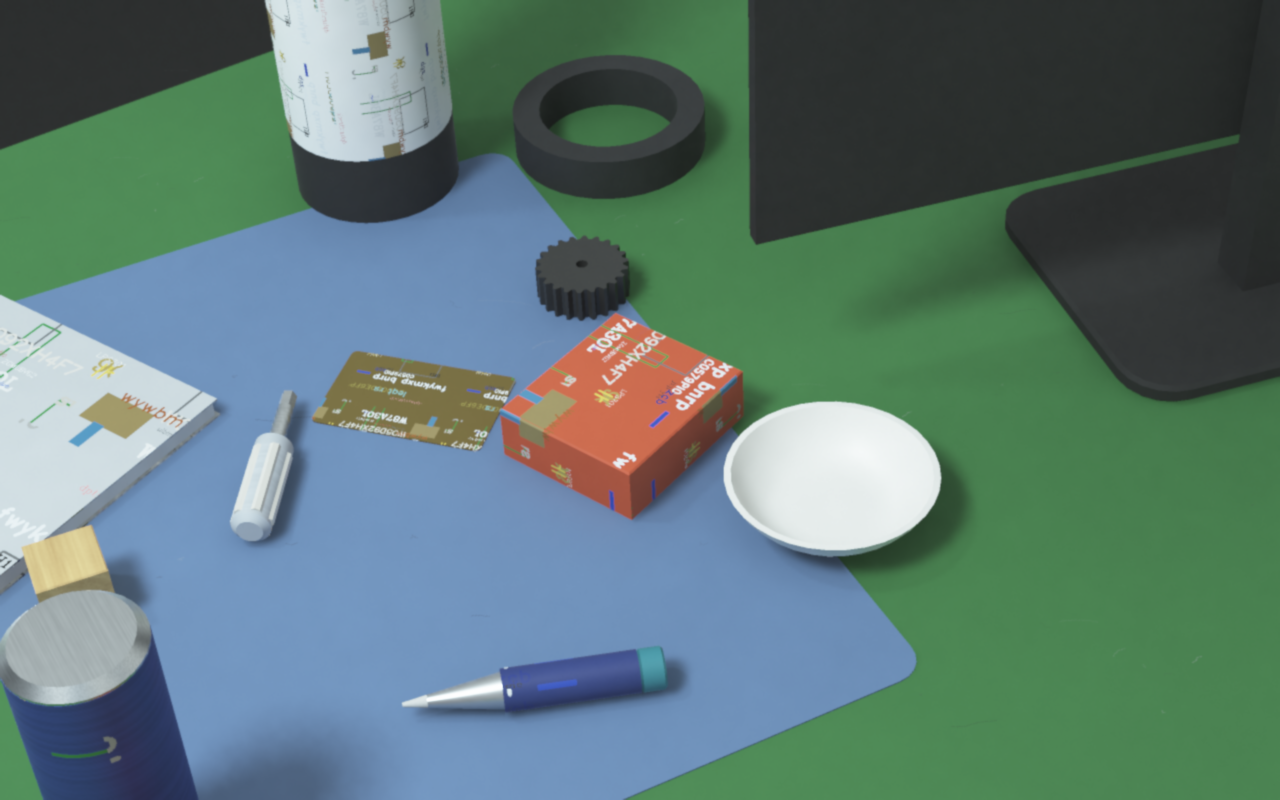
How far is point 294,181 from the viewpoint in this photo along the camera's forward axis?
1175 millimetres

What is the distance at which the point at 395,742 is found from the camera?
874 mm

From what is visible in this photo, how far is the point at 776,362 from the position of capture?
3.428ft

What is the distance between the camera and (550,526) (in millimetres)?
964

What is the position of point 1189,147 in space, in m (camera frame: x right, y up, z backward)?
(0.298, 0.137, -1.166)

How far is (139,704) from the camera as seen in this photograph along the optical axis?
0.743m

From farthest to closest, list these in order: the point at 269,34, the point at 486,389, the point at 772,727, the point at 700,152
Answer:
the point at 269,34 → the point at 700,152 → the point at 486,389 → the point at 772,727

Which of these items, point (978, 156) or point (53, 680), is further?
point (978, 156)

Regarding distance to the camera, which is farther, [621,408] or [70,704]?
[621,408]

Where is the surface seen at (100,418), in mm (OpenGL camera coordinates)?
(-255, -9, -1016)

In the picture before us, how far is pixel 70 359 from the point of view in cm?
105.0

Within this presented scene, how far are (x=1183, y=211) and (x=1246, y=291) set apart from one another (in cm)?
7.0

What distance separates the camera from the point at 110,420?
1.015 meters

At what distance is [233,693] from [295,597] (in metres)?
0.058

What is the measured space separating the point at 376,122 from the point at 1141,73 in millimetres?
383

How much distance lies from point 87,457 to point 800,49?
37.8 cm

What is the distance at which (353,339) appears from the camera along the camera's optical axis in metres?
1.070
